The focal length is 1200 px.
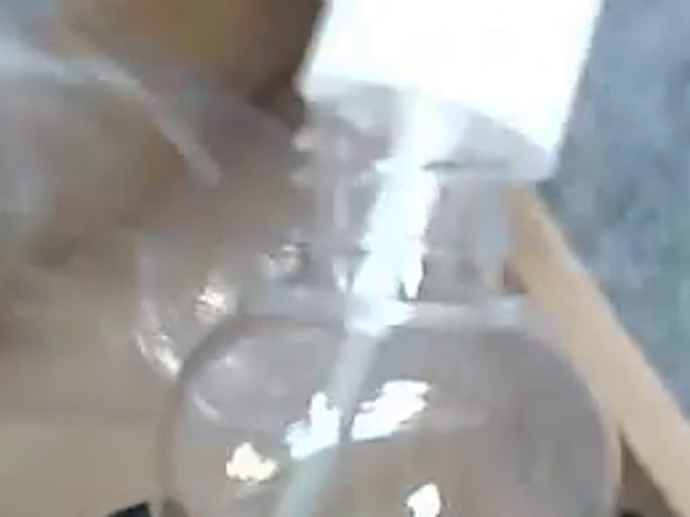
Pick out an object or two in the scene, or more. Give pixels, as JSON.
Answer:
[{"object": "wall", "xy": [630, 419]}]

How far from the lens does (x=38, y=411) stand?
191mm

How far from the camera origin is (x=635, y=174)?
0.516ft

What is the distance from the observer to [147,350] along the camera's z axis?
18.5 cm

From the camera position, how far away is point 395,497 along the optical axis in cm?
9.6

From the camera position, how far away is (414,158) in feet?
0.33

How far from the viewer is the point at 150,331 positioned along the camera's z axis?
0.609 feet
